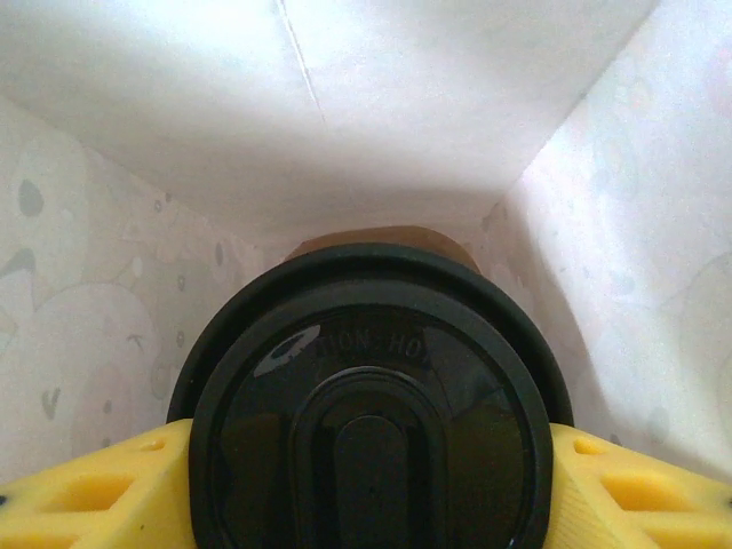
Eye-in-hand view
Input: What depth does the camera see the takeout coffee located at 368,423 at, in cm? No need to be exact.
Output: 8
Input: Which of these two is further from the camera: the paper bag located at 126,286, point 150,499?
Output: paper bag located at 126,286
Input: Could you estimate how far point 418,302 is from the camera, in cm? No need to be exact.
Output: 8
Input: Report the depth value at point 639,368. Answer in cm. No need to be exact.
Output: 9
Input: Is the camera more than 13 cm away from point 469,357? Reply YES or NO.
Output: NO
Input: In this picture, how far from the camera is point 472,384, in cm? No need to be exact.
Output: 8
